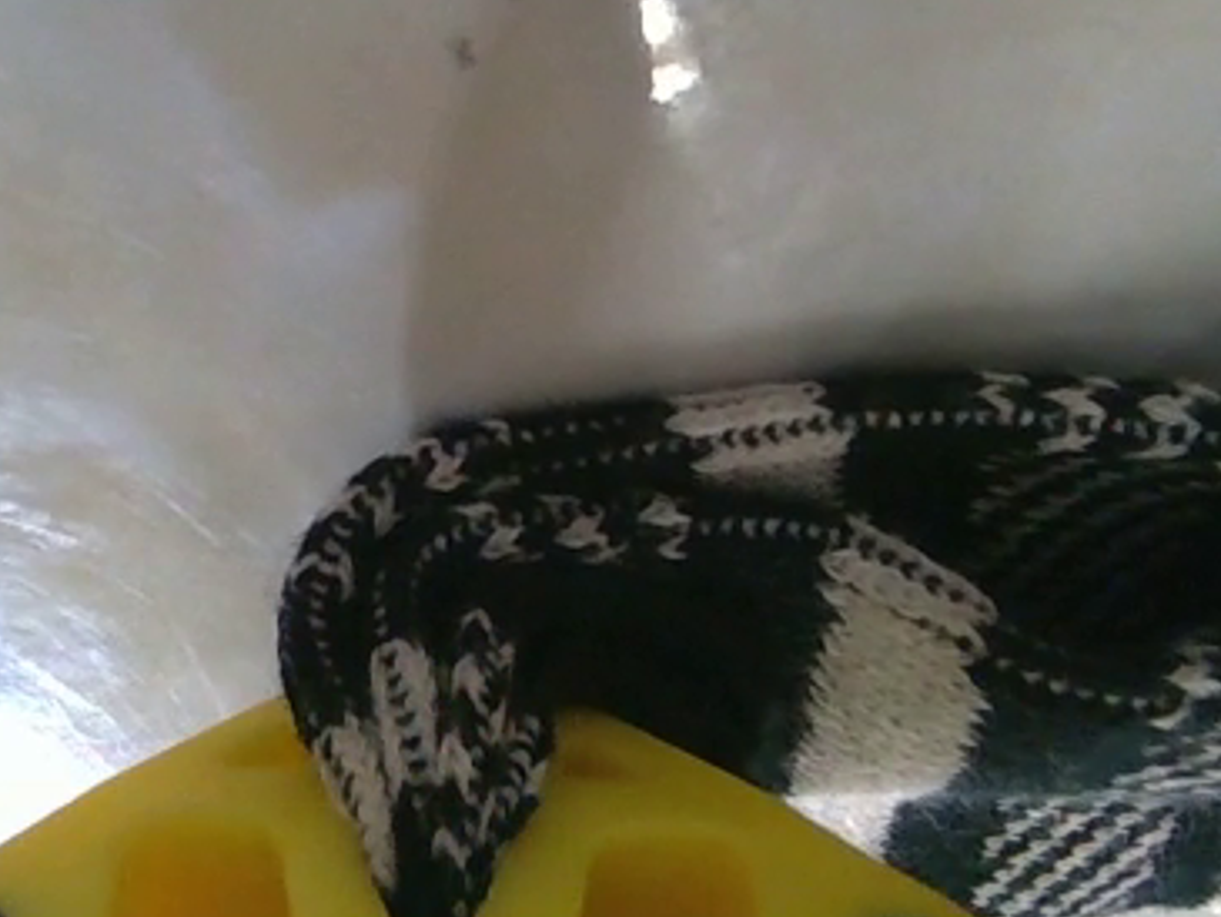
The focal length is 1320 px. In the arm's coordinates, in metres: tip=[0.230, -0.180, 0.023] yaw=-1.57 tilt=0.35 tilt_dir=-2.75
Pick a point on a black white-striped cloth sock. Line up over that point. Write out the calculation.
Black white-striped cloth sock: at (1095, 647)
Spot straight below the gripper: (406, 615)
Error right in the picture ≈ 0.046 m
Error up in the picture ≈ 0.009 m (as if seen from straight overhead; perspective puts the point's pixel below the landing spot)
Picture right, in the arm's axes = (cos(yaw), sin(yaw)) = (cos(-1.57), sin(-1.57)) = (0.001, -1.000)
Picture up, in the arm's axes = (-sin(yaw), cos(yaw)) = (1.000, 0.001)
Move = error right × picture right + error up × picture up = 0.046 × (0.001, -1.000) + 0.009 × (1.000, 0.001) = (0.009, -0.046) m
Goal = tip + move = (0.230, -0.180) + (0.009, -0.046) = (0.239, -0.226) m
Distance to move = √(0.009² + (-0.046)²) = 0.047 m
Lined up before the move (within 0.02 m)? 0.047 ≥ 0.02, so no
